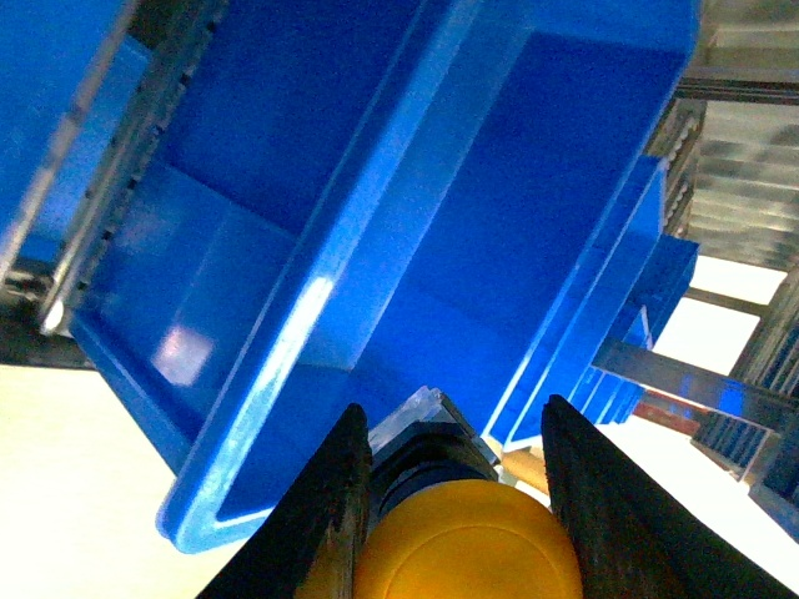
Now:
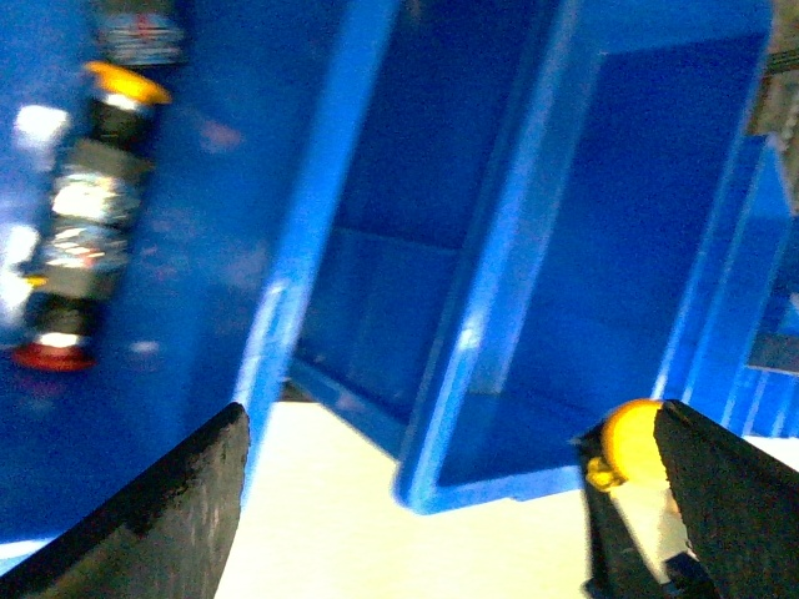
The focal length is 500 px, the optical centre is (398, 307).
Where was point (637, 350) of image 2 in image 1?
[496, 351]
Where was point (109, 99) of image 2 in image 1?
out of view
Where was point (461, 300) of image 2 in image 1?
[287, 299]
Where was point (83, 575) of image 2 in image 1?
on the gripper
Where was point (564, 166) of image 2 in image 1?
[466, 142]
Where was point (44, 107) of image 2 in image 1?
out of view
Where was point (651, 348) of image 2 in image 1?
[509, 353]
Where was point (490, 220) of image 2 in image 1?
[340, 206]
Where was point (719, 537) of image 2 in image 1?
on the gripper
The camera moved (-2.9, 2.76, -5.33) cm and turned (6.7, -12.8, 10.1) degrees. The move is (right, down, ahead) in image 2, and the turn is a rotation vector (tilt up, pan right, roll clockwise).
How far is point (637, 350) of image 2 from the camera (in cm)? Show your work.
Same point in image 1: (496, 351)
Lens distortion: small
With the camera's turn undone = (496, 351) rotated by (-6.7, 12.8, -10.1) degrees = (634, 386)
Disparity in y = 386 − 350 = 36 px
Pixels from centre = 386 − 307 = 79 px
Depth = (focal length × move down − pixels from centre × move ahead) ÷ disparity = (500 × 2.76 − 79 × (-5.33)) ÷ 36 = (1380 − (-421.07)) ÷ 36 = 1801.07 ÷ 36 = 50.0 cm
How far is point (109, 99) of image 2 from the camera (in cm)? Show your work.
Same point in image 1: out of view, so can't triangulate
Depth by eye ≈ 25.1 cm
